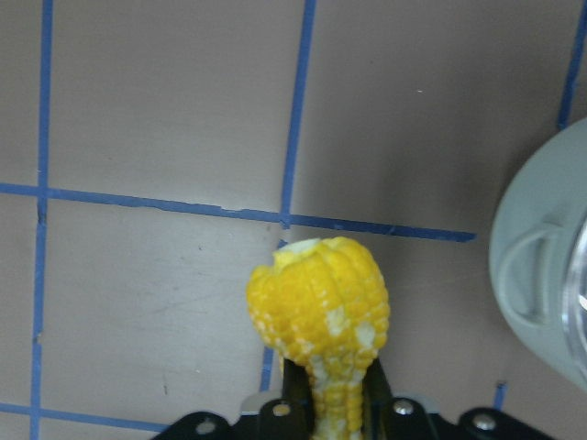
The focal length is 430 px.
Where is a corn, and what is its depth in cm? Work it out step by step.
Pixel: (318, 307)
Edge pixels: (291, 359), (388, 308)
Size in the image = √((388 - 291)² + (359 - 308)²) = 110 px
Actual size ≈ 3.6 cm
Distance = focal length × actual size / size in the image = 430 × 3.6 / 110 = 14.1 cm
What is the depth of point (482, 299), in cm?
41.6
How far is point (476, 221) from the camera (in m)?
0.404
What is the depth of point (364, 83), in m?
0.389
